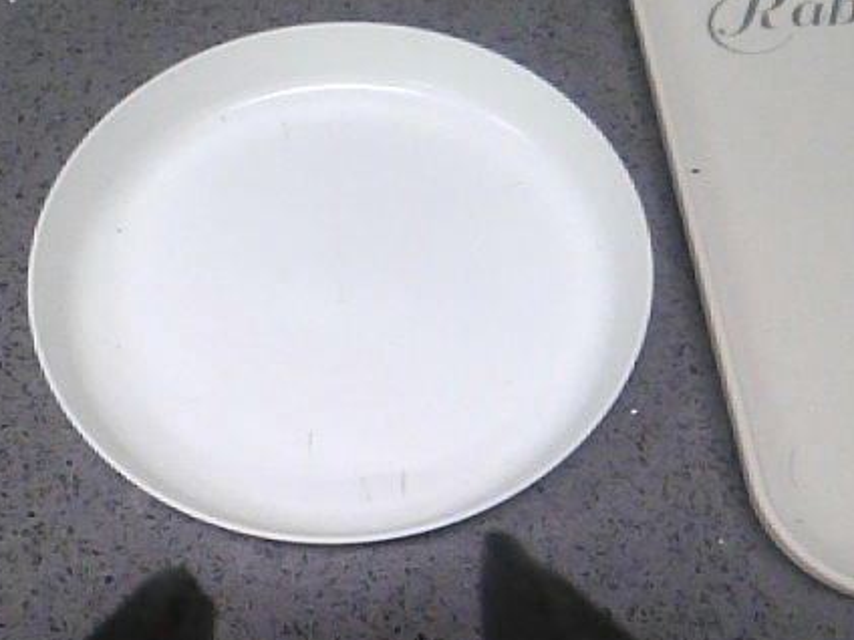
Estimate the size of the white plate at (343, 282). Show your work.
True span ≈ 18.2 cm
Opposite edges: (29, 283), (651, 283)
Span in the image = 651 - 29 = 622 px
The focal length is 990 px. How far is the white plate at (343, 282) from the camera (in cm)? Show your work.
Distance from the camera = focal length · true span / span in the image = 990 · 18.2 / 622 = 29.0 cm
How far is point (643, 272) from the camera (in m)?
0.29
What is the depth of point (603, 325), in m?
0.29
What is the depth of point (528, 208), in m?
0.32
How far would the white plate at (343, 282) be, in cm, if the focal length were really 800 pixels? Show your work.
Distance from the camera = focal length · true span / span in the image = 800 · 18.2 / 622 = 23.4 cm
